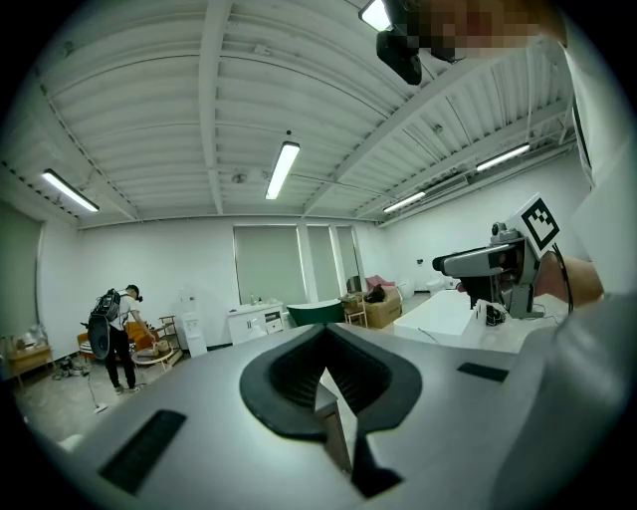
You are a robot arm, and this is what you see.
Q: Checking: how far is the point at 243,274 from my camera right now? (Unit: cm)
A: around 289.6 centimetres
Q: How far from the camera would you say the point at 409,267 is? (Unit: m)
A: around 4.432 metres
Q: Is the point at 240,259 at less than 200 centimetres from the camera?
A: no
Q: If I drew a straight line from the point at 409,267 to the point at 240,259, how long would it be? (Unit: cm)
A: around 482.8 centimetres
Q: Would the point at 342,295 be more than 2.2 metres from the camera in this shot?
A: yes
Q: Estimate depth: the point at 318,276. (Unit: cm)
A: around 371.7 centimetres
